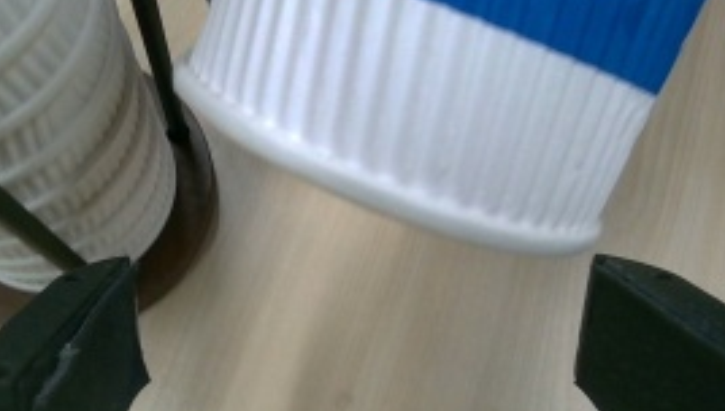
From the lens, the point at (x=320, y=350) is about 0.203 metres away.
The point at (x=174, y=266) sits 0.198 metres from the camera.
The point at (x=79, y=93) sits 0.124 metres from the camera.
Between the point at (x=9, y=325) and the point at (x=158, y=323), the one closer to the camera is the point at (x=9, y=325).
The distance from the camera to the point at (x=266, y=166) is 0.229 metres.
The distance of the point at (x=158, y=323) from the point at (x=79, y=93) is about 0.100 metres.
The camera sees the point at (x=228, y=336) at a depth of 0.200 metres.
